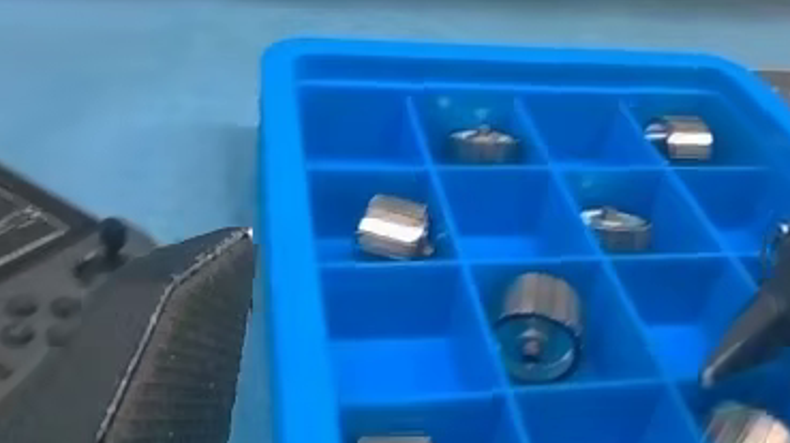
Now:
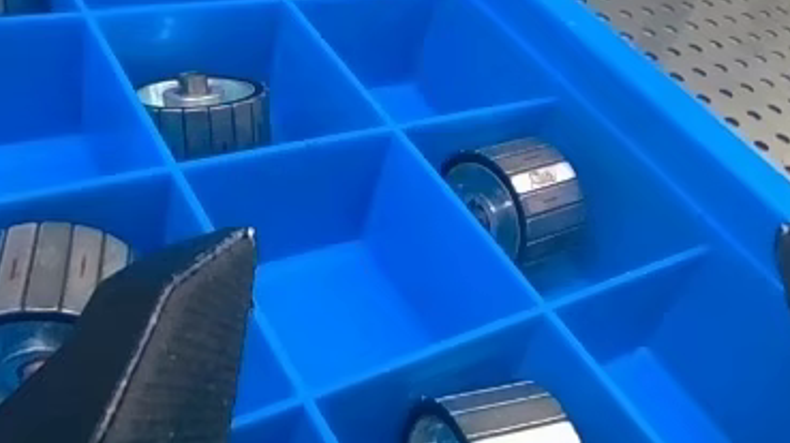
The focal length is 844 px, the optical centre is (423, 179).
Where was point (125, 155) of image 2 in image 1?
[569, 248]
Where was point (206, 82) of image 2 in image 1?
[617, 214]
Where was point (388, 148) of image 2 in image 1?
[724, 266]
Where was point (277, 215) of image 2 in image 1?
[652, 295]
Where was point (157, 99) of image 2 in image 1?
[587, 220]
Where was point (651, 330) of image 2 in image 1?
out of view
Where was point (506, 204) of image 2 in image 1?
out of view
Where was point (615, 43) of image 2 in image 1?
out of view
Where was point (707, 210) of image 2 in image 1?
out of view
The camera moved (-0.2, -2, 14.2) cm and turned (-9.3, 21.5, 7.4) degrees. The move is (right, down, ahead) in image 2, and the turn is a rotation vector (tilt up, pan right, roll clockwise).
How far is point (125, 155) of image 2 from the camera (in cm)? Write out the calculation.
Match in image 1: (569, 248)
Lens distortion: small
Corrected for the turn = (569, 248) rotated by (9.3, -21.5, -7.4) degrees = (247, 111)
Parallax in x = 247 - 125 = 122 px
Pixels from centre = 247 - 423 = -176 px
Depth = (focal length · move right - pixels from centre · move ahead) / parallax = (844 · (-0.2) - (-176) · 14.2) / 122 = (-168.8 - (-2499.2)) / 122 = 2330.4 / 122 = 19.1 cm
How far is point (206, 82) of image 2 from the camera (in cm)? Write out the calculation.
Match in image 1: (617, 214)
Lens distortion: small
Corrected for the turn = (617, 214) rotated by (9.3, -21.5, -7.4) degrees = (290, 71)
Parallax in x = 290 - 206 = 84 px
Pixels from centre = 290 - 423 = -133 px
Depth = (focal length · move right - pixels from centre · move ahead) / parallax = (844 · (-0.2) - (-133) · 14.2) / 84 = (-168.8 - (-1888.6)) / 84 = 1719.8 / 84 = 20.5 cm
